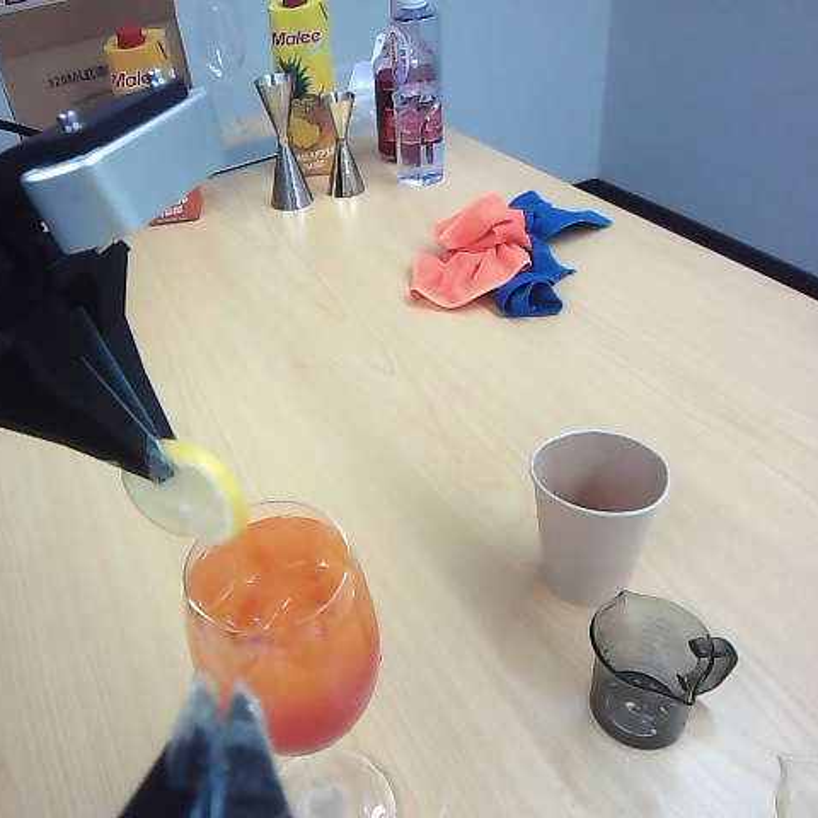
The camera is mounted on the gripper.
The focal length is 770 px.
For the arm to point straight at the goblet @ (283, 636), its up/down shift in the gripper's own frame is 13 centimetres down.
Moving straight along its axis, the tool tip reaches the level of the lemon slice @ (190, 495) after 17 centimetres.
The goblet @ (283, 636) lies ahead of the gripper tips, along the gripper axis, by 13 centimetres.
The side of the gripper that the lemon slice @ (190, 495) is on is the left.
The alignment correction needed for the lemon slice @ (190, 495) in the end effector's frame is 4 centimetres to the left and 10 centimetres down.
